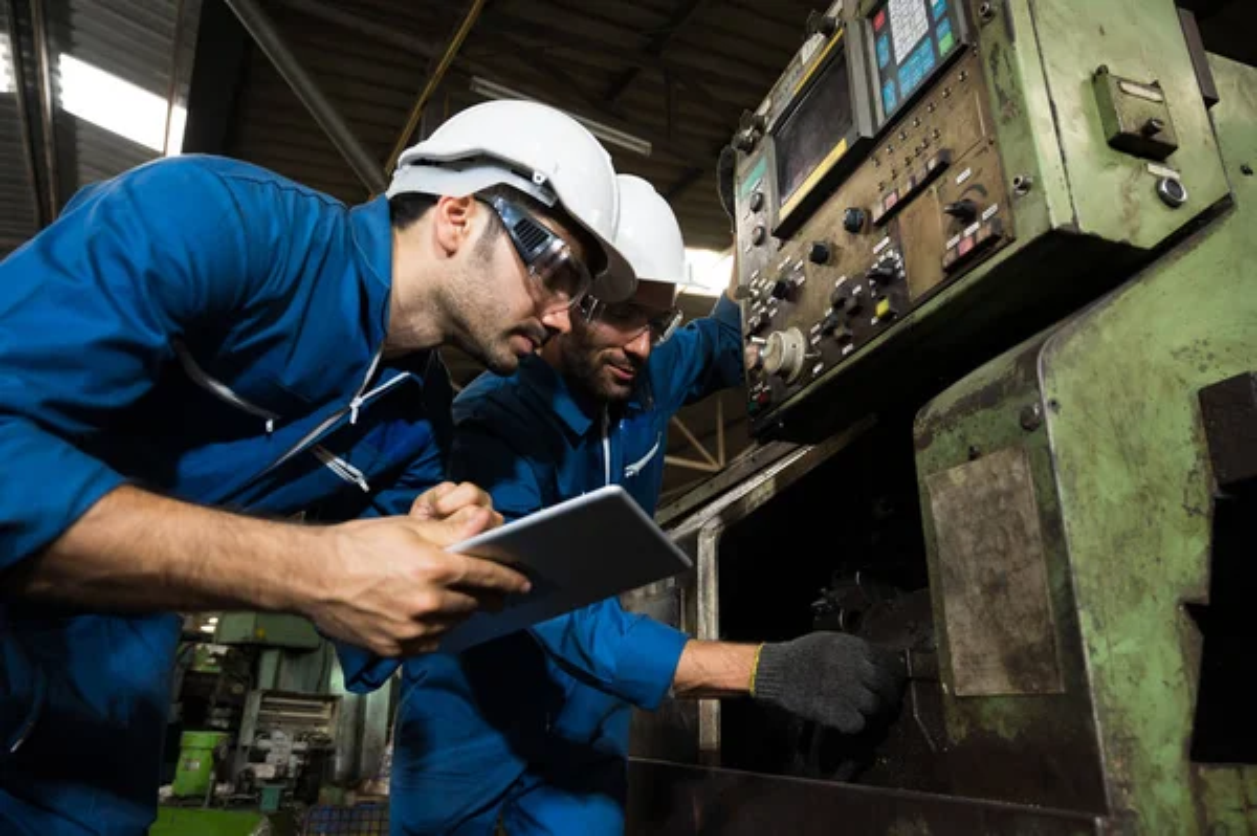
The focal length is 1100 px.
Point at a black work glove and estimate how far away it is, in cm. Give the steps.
Position in the image: (830, 679)
Endpoints: (755, 673), (901, 686)
Span in pixels = sqrt((901 - 755)**2 + (686 - 673)**2) = 147 px
True span ~ 15.4 cm
Depth = focal length * true span / span in pixels = 1100 * 15.4 / 147 = 115.2 cm
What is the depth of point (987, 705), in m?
0.937
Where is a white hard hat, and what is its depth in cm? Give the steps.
Position in the image: (524, 168)
Endpoints: (434, 130), (619, 214)
Span in pixels = sqrt((619 - 434)**2 + (214 - 130)**2) = 203 px
True span ~ 22.9 cm
Depth = focal length * true span / span in pixels = 1100 * 22.9 / 203 = 124.1 cm
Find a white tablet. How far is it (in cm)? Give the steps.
Position in the image: (570, 560)
Endpoints: (440, 644), (658, 526)
Span in pixels = sqrt((658 - 440)**2 + (644 - 526)**2) = 248 px
True span ~ 19.6 cm
Depth = focal length * true span / span in pixels = 1100 * 19.6 / 248 = 86.9 cm
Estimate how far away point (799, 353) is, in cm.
130.8
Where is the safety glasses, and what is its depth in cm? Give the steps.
Position in the image: (543, 254)
Endpoints: (495, 198), (581, 298)
Span in pixels = sqrt((581 - 495)**2 + (298 - 198)**2) = 132 px
True span ~ 14.3 cm
Depth = focal length * true span / span in pixels = 1100 * 14.3 / 132 = 119.2 cm
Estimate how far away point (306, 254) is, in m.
1.040
